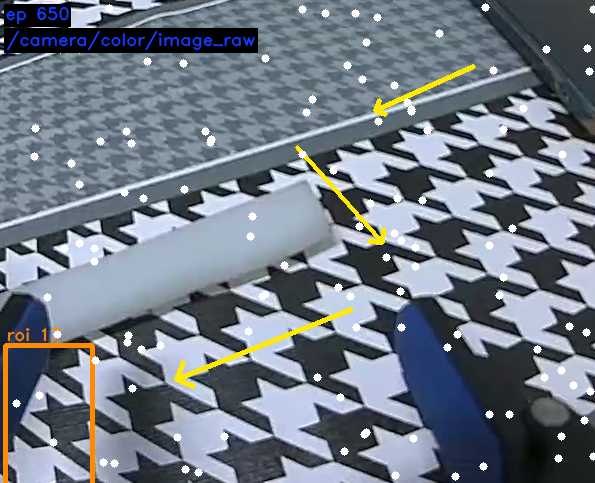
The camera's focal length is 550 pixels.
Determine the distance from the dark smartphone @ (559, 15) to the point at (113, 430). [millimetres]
230 millimeters.
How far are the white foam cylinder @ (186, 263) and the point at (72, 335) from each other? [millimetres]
41 millimeters.
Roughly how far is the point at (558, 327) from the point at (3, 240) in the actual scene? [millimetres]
185 millimeters.
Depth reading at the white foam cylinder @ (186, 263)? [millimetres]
155 millimeters.
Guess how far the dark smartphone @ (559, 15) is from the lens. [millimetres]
202 millimeters.
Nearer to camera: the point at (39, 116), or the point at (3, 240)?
The point at (3, 240).
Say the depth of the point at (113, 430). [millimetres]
138 millimeters.
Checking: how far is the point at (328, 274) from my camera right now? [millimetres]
162 millimeters.
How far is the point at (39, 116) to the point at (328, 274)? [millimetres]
144 millimeters.
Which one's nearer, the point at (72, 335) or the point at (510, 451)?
The point at (510, 451).
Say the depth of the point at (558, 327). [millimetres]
146 millimeters.
